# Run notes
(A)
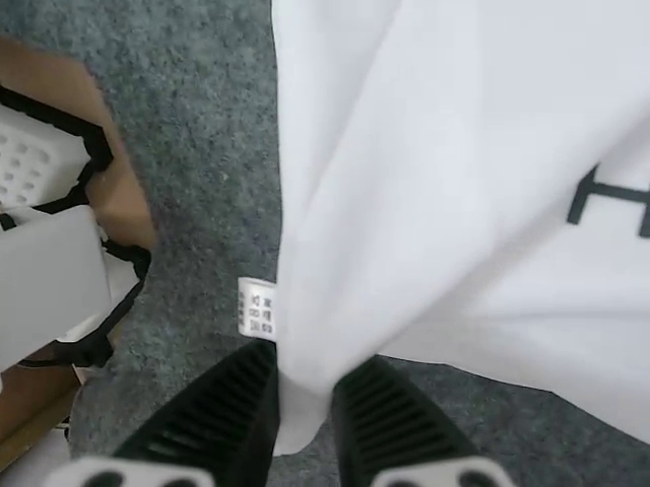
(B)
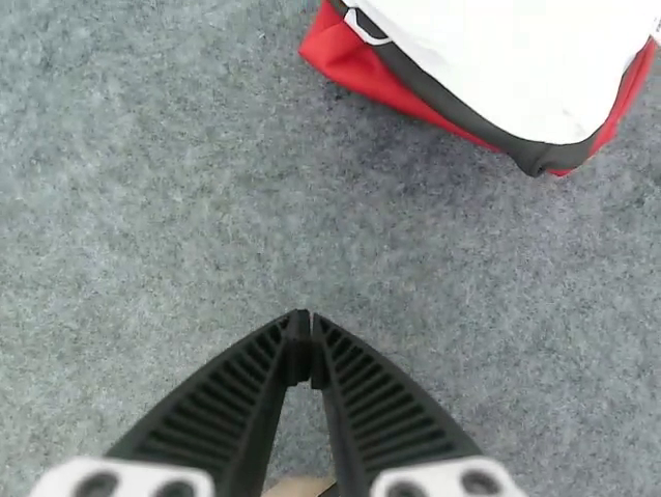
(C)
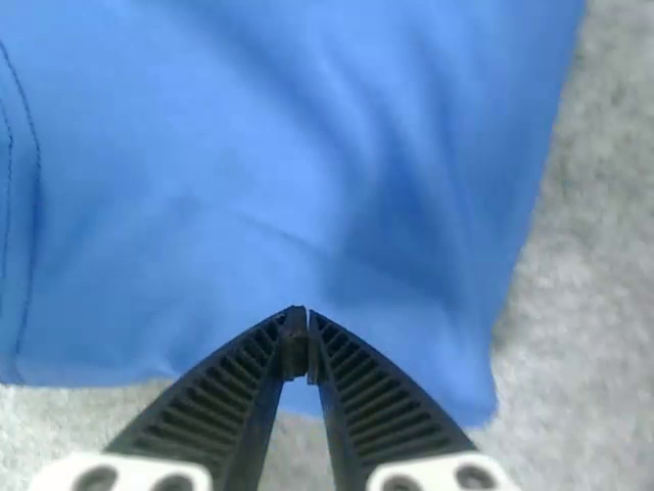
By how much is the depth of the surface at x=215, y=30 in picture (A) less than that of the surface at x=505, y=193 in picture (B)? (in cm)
8 centimetres

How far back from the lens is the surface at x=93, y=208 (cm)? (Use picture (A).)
20 centimetres

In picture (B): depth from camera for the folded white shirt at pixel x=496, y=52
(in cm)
17 centimetres

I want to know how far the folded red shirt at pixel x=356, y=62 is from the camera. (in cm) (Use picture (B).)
22 centimetres

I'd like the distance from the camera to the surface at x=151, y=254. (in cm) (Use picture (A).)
19 centimetres

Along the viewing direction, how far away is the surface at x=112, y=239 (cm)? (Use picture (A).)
20 centimetres

